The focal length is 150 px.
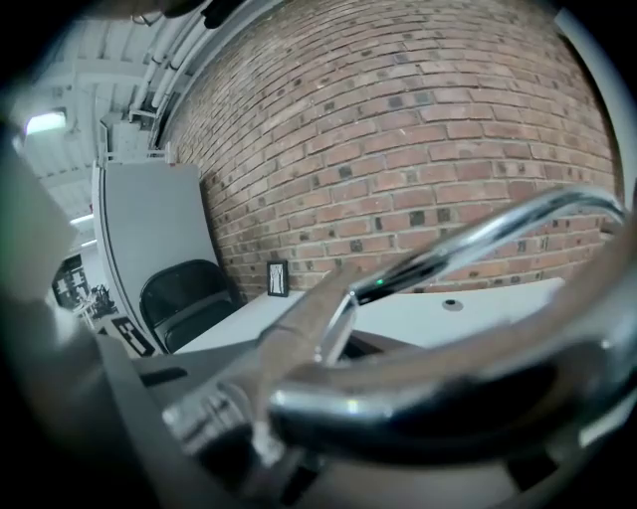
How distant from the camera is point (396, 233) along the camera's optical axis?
41.4 centimetres

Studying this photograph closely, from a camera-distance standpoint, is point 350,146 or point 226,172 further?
point 226,172

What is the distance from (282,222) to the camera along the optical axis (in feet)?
1.874

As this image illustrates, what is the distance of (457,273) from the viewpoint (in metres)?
0.364

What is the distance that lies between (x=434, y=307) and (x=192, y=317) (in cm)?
94.7

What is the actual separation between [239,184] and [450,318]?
2.979ft

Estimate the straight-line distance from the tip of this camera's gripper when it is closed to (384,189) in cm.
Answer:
41.3

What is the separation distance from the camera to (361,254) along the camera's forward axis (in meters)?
0.477

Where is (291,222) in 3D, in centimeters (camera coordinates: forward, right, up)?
(55.3, -11.8, 11.8)

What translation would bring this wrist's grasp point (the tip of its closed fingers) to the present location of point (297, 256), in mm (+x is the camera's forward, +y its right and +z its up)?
(482, -94, 39)

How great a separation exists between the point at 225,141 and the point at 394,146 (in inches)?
30.94

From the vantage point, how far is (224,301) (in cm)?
70.2

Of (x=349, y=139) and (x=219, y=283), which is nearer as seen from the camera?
(x=349, y=139)

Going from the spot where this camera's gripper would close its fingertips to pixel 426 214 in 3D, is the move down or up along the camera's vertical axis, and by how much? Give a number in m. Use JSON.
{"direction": "up", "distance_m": 0.162}

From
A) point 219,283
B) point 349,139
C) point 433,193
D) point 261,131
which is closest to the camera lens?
point 433,193

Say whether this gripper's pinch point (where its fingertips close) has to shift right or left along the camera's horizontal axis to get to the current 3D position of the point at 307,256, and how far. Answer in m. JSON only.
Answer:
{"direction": "left", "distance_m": 0.052}

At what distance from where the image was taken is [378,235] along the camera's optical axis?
437 mm

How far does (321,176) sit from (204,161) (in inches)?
32.28

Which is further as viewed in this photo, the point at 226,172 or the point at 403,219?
the point at 226,172

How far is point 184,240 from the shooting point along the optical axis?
58.4cm

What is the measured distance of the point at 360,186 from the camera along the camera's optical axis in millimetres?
417

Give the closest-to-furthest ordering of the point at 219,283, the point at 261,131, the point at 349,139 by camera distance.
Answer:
1. the point at 349,139
2. the point at 261,131
3. the point at 219,283

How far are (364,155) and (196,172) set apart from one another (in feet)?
2.853

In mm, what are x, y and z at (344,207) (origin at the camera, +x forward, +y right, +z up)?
(454, 70, 144)

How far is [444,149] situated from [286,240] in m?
0.603

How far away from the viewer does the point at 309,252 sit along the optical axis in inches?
21.98

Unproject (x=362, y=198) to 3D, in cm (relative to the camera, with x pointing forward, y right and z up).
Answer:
(42.6, 12.0, 16.5)
